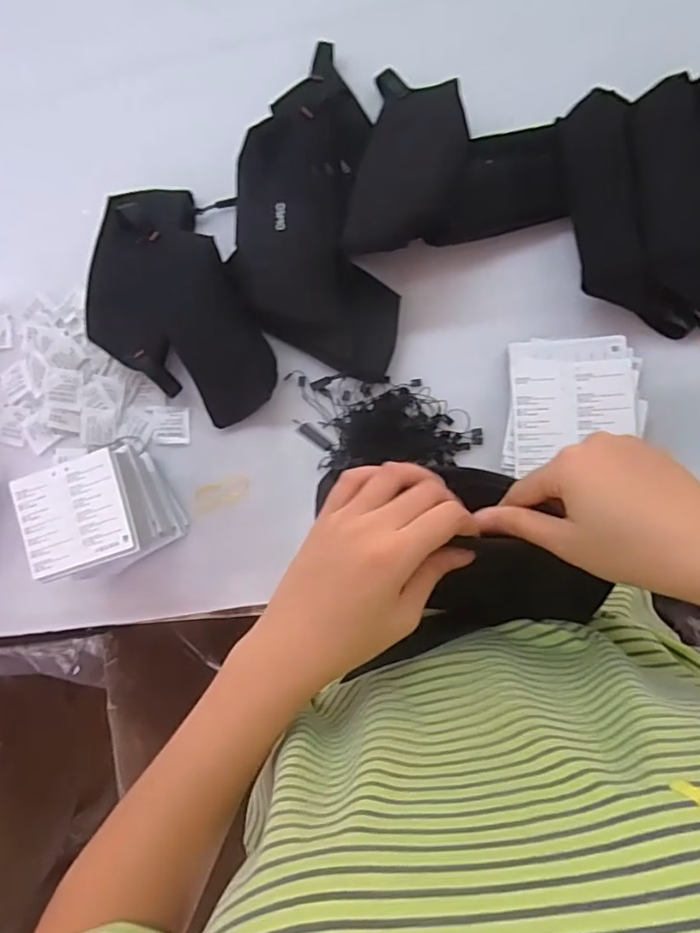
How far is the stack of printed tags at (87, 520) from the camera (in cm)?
55.0
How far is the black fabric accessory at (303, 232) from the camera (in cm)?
55.0
